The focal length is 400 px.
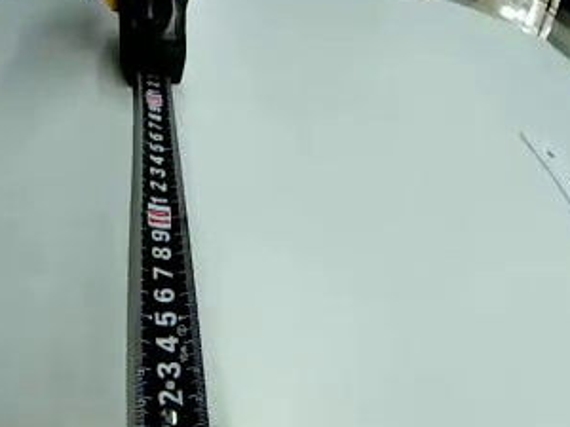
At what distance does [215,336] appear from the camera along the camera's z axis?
0.15 metres

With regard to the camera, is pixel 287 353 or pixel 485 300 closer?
pixel 287 353

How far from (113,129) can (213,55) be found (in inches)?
4.74

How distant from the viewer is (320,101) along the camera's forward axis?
27.6 cm

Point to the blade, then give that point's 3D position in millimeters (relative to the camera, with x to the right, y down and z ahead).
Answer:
(166, 314), at (-42, 37, 137)

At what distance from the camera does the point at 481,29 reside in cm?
55.7

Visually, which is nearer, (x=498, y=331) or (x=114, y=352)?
(x=114, y=352)

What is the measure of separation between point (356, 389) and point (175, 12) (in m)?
0.24

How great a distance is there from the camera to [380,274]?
7.31 inches

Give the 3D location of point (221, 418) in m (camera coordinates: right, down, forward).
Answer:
(-0.019, 0.072, 0.128)

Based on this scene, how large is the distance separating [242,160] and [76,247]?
3.92 inches

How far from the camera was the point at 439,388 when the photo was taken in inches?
6.05

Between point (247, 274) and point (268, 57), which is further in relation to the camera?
point (268, 57)

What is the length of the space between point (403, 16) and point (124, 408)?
53.8 centimetres

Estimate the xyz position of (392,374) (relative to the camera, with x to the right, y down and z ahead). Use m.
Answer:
(0.047, 0.064, 0.154)

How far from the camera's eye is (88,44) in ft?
0.98

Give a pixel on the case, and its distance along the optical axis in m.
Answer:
(151, 4), 0.225 m

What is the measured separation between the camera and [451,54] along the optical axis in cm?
41.6

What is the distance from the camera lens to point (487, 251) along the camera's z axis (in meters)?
0.21
